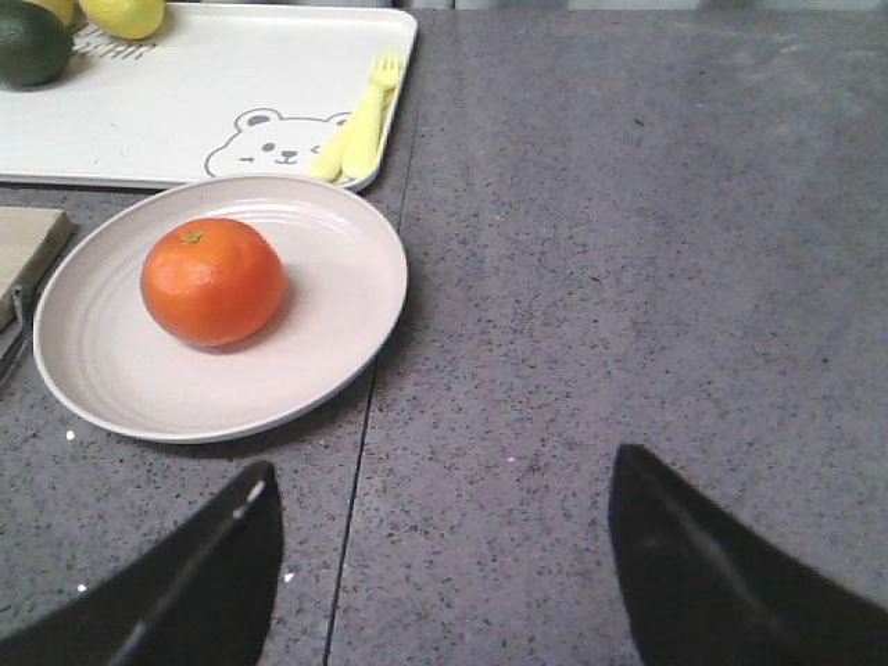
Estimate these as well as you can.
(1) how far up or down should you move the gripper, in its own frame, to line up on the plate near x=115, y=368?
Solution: The gripper should go 8.5 centimeters down.
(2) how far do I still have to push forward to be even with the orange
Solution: 23.6 centimeters in the pointing direction.
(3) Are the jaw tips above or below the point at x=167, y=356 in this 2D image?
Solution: In the 2D image, the jaw tips are below the point at x=167, y=356.
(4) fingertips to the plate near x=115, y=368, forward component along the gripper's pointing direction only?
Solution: 23.8 centimeters.
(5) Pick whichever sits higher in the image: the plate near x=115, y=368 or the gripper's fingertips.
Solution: In the image, the plate near x=115, y=368 appears higher than the gripper's fingertips.
